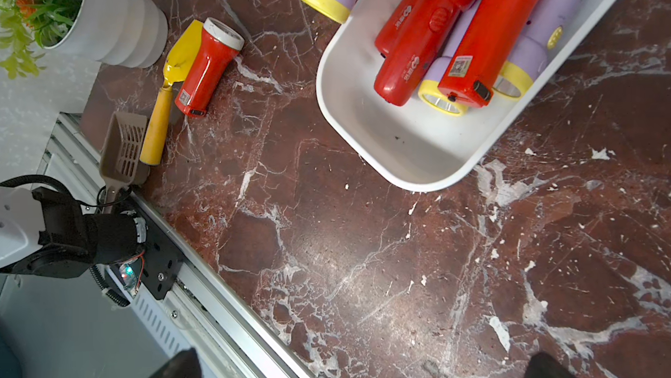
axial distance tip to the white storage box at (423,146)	236 millimetres.
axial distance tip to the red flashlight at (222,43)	359 millimetres.
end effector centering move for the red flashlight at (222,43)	168 millimetres left / 46 millimetres up.
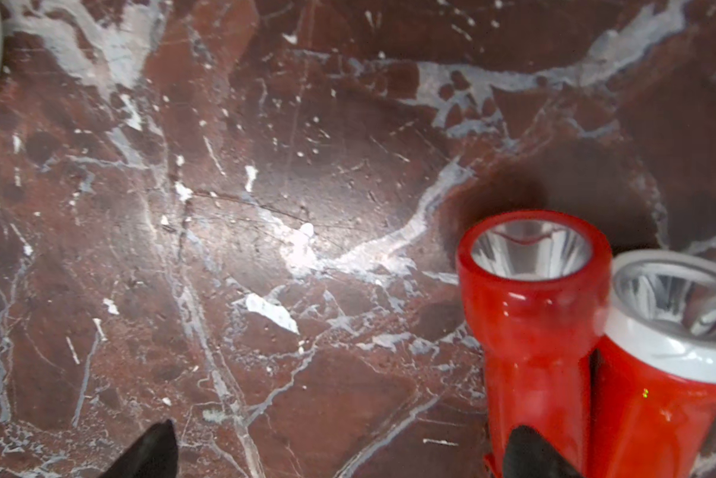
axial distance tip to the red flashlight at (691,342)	28 millimetres.
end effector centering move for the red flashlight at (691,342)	104 millimetres right / 3 millimetres up.
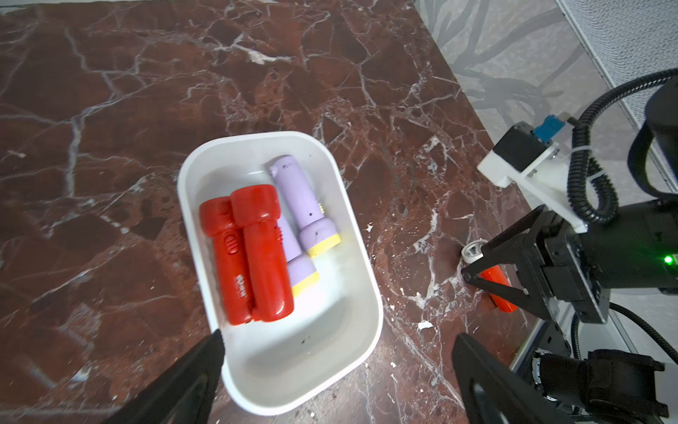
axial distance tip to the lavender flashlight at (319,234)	172 millimetres.
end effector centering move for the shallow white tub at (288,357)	56 millimetres left / 173 millimetres down.
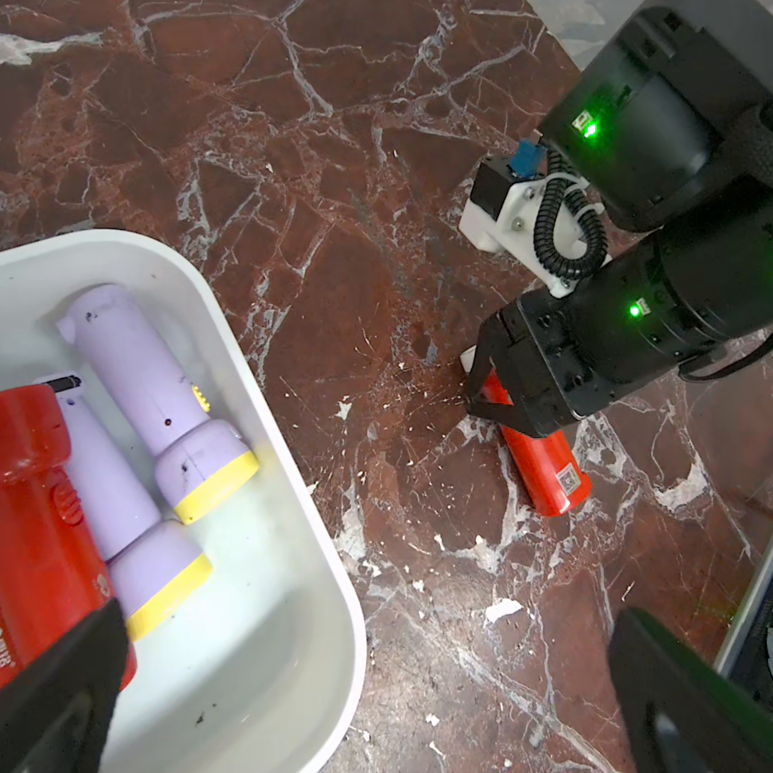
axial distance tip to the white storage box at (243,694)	94 millimetres.
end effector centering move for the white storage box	64 millimetres left / 180 millimetres down.
